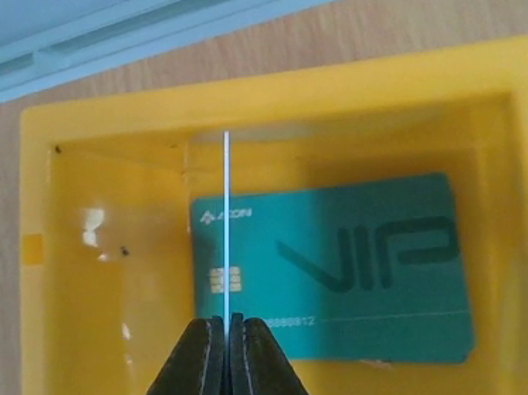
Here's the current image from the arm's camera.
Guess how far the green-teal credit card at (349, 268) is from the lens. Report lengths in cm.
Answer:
~17.5 centimeters.
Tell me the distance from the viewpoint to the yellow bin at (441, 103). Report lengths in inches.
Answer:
~4.2 inches.
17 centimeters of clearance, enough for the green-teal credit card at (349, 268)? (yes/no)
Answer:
Yes.
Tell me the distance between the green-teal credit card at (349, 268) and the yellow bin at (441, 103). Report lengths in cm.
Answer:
~8.2 centimeters.
